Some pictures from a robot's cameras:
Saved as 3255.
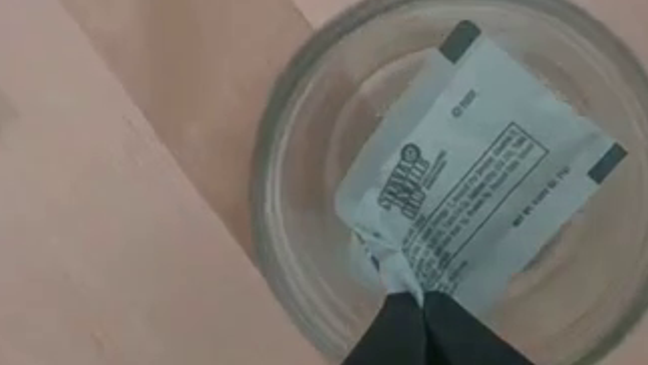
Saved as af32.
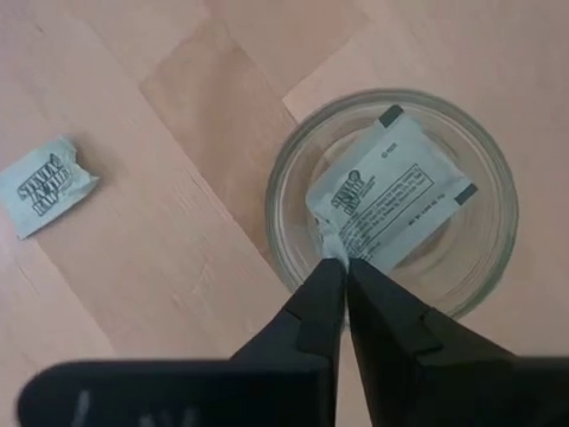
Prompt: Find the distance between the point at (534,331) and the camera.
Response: Around 145 mm.

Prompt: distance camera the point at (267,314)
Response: Looks like 172 mm.

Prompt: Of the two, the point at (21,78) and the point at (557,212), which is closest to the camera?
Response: That's the point at (557,212).

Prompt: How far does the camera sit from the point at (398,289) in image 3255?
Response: Around 104 mm.

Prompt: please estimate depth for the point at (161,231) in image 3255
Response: I'd say 170 mm.

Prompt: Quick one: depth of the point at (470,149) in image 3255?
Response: 106 mm from the camera.

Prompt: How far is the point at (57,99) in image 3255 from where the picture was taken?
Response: Roughly 173 mm from the viewpoint.

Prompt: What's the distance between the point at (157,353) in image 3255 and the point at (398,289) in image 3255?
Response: About 95 mm apart.

